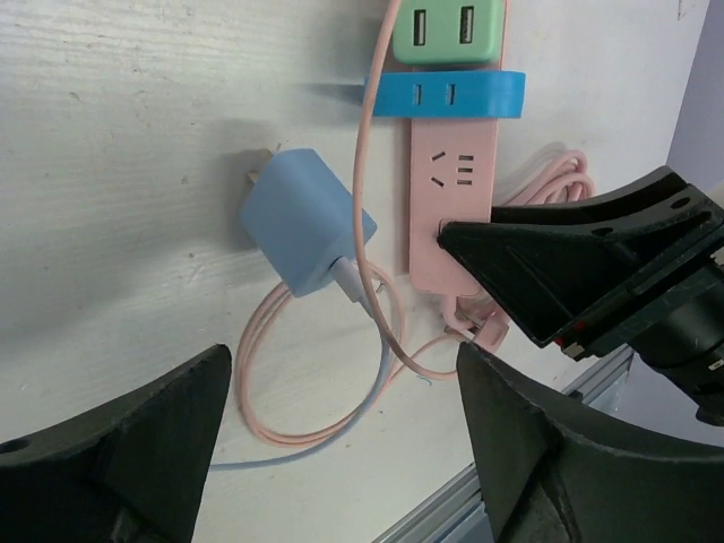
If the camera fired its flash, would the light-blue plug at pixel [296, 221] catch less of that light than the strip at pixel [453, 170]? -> no
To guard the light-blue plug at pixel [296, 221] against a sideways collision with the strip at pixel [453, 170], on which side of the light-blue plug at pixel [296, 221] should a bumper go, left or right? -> right
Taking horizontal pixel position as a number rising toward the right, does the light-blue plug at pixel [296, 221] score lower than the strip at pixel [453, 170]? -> yes
